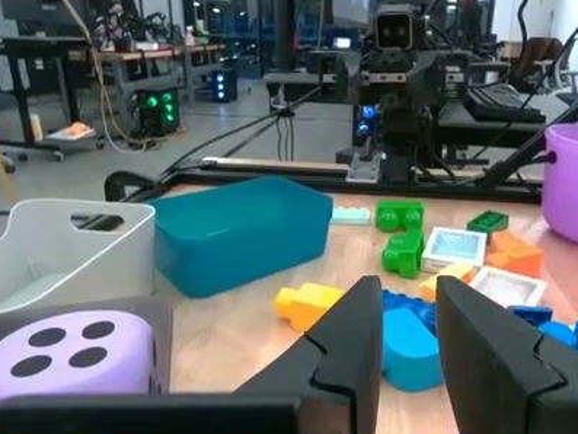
How far back from the lens is point (160,96)?
A. 7436 millimeters
B. 5106 millimeters
C. 3506 millimeters
D. 2407 millimeters
=> B
please estimate depth for point (210,379)
A. 79 millimeters
B. 788 millimeters
C. 170 millimeters
D. 366 millimeters
=> D
From where this photo was taken, how far away is point (40,8)?
A. 16784 millimeters
B. 4136 millimeters
C. 8332 millimeters
=> B
Estimate how far from the lens point (361,155) is.
A. 851 millimeters
B. 445 millimeters
C. 1628 millimeters
D. 233 millimeters
=> A
